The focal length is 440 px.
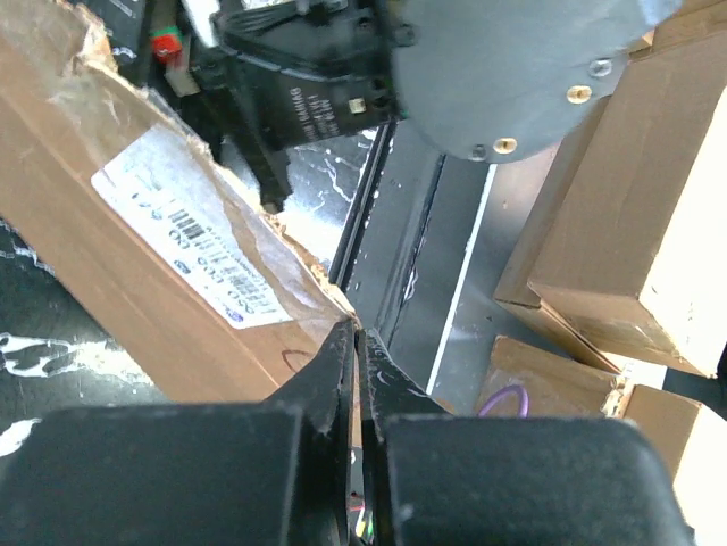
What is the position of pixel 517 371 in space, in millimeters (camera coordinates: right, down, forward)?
(156, 96, 452)

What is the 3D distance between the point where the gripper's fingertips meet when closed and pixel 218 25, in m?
0.12

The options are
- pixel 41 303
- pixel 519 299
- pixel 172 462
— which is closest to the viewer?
pixel 172 462

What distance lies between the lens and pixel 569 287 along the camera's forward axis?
1.243 ft

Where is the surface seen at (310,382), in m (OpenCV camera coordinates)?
(-0.011, 0.022, 0.093)

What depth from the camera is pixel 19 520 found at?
0.095 feet

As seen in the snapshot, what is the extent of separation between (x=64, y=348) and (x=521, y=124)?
1.031ft

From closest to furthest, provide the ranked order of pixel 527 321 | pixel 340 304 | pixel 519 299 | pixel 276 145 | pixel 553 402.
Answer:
pixel 340 304, pixel 276 145, pixel 553 402, pixel 519 299, pixel 527 321

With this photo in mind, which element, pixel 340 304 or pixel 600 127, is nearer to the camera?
pixel 340 304

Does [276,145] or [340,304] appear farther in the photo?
[276,145]

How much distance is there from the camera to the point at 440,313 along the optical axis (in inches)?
17.57

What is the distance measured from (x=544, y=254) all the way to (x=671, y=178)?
4.55 inches

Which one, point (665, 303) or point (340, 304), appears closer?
point (340, 304)

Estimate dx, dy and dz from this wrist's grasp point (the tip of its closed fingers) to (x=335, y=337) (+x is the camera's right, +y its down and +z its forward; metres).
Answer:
(-0.006, -0.003, -0.026)

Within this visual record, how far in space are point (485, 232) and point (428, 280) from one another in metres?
0.09

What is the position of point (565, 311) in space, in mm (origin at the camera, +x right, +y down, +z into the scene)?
(192, 33, 424)

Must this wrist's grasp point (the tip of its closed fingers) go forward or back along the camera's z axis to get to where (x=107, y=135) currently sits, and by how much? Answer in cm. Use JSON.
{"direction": "back", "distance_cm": 2.0}

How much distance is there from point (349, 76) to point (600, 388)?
345 millimetres

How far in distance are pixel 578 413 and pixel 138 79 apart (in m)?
0.41

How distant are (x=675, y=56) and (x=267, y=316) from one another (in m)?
0.48

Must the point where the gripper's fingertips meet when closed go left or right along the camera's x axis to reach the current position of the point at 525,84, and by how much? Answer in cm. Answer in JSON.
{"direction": "right", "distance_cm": 4.2}

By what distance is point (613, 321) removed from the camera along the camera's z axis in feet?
1.26

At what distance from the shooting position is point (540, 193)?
0.50 meters

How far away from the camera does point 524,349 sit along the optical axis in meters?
0.46

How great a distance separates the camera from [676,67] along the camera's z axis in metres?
0.41

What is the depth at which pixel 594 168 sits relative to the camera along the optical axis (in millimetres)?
419

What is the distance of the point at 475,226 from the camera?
0.46 m
